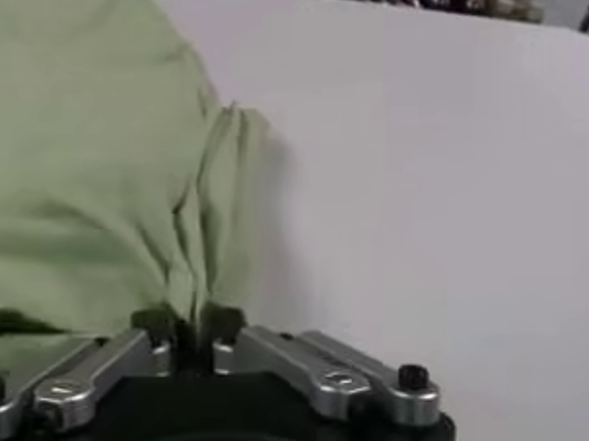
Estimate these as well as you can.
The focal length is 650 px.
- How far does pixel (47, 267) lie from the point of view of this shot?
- 26.3 cm, roughly.
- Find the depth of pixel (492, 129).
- I'd estimate 45.9 cm.
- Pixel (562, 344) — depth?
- That's 29.5 cm.
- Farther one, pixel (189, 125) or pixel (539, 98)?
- My answer is pixel (539, 98).
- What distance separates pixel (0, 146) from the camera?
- Close to 31.4 cm.
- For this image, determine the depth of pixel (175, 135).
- Somewhere near 34.7 cm.
